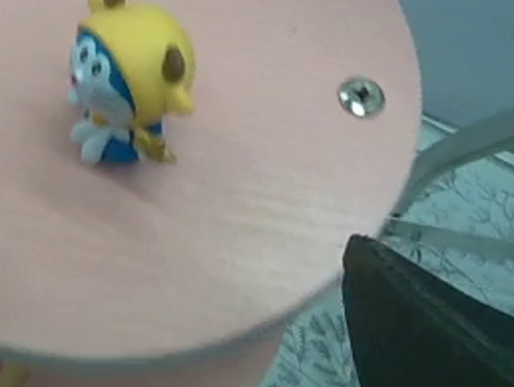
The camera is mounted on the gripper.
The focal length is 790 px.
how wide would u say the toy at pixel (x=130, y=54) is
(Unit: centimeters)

Something like 2.7 cm.

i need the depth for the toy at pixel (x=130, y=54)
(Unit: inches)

6.6 in or so.

